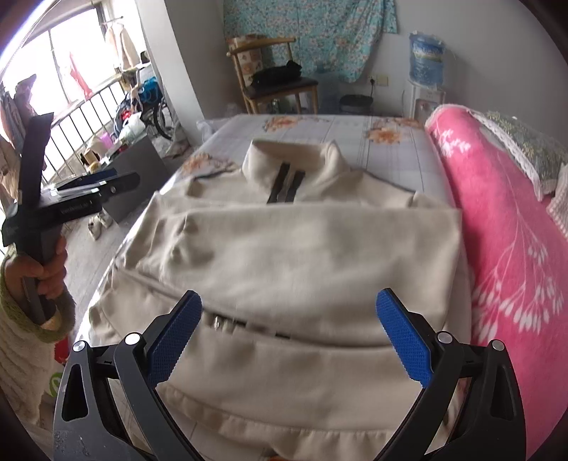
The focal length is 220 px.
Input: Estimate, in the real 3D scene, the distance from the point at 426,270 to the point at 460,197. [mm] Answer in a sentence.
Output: The real-world distance between the point at 426,270 and the point at 460,197 is approximately 200mm.
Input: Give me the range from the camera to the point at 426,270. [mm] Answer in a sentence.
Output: The range from the camera to the point at 426,270 is 207mm.
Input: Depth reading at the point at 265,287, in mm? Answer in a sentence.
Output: The photo places the point at 265,287 at a depth of 233mm.
